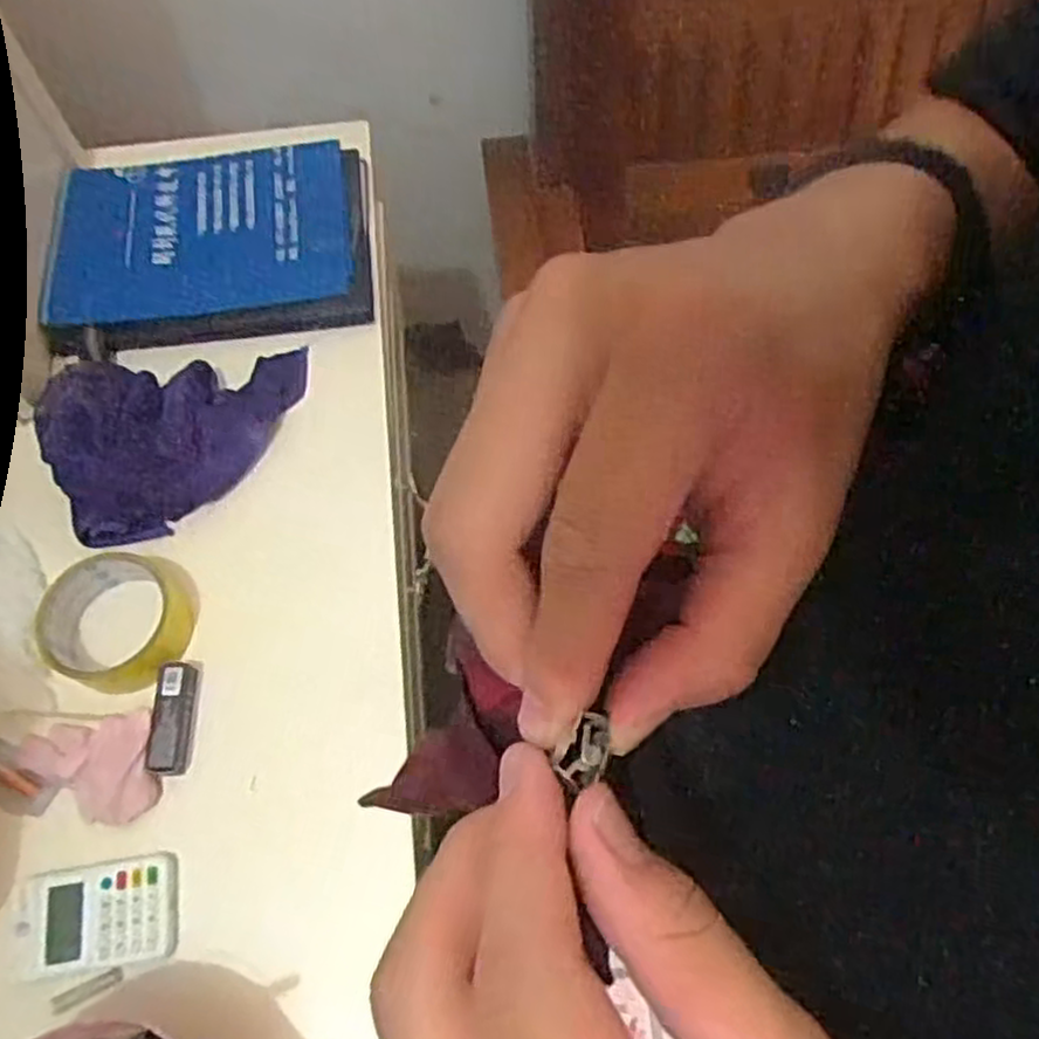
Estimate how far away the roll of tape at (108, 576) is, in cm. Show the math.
Edge pixels: (33, 622), (197, 622)
Actual size ≈ 10.6 cm
Apparent size = 197 - 33 = 164 px
Focal length ≈ 850 px
Depth = focal length * actual size / apparent size = 850 * 10.6 / 164 = 54.9 cm
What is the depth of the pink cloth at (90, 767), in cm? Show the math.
Edge pixels: (0, 779), (161, 779)
Actual size ≈ 9.9 cm
Apparent size = 161 - 0 = 161 px
Depth = focal length * actual size / apparent size = 850 * 9.9 / 161 = 52.3 cm
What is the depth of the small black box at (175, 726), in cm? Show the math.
Edge pixels: (182, 662), (165, 776)
Actual size ≈ 7.2 cm
Apparent size = sqrt((182 - 165)^2 + (776 - 662)^2) = 115 px
Depth = focal length * actual size / apparent size = 850 * 7.2 / 115 = 53.2 cm
